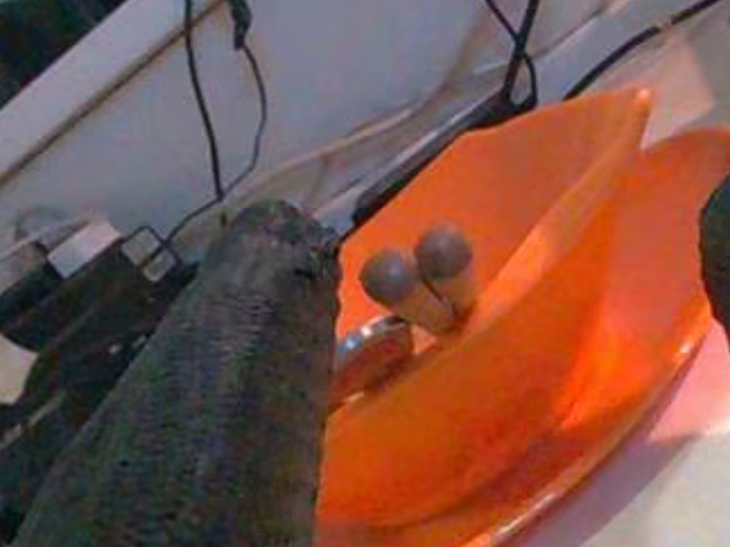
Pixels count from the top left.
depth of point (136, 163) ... 0.692 metres
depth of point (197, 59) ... 0.640 metres
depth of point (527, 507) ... 0.217 metres
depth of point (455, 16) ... 0.583 metres
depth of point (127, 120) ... 0.678 metres
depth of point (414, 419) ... 0.208 metres
